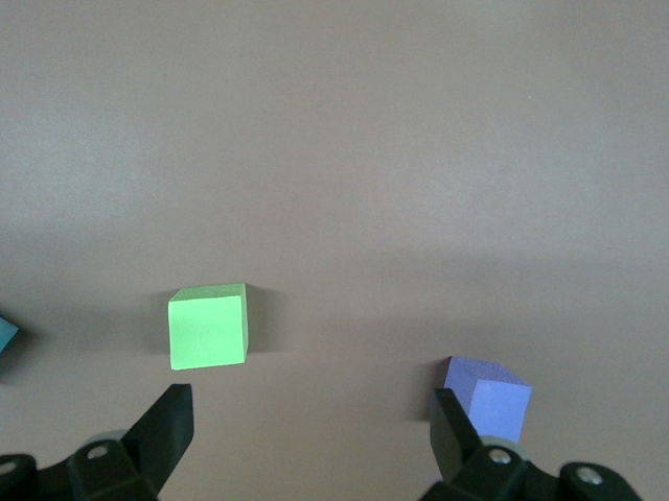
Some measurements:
- How far should you strafe to line up with the blue block at pixel (5,339), in inches? A rough figure will do.
= left by 11
- Must the end effector translate rightward to align with the purple block at pixel (492,401)? (Y/N)
= Y
- Looking down the gripper's axis, how far ahead of the tips is the blue block at pixel (5,339), in inches? A rough figure will do. Just the number.
= 7
- tcp to the purple block at pixel (492,401) along the approach axis, how far
(Unit: inches) A rough figure will do. Just the number.
= 8
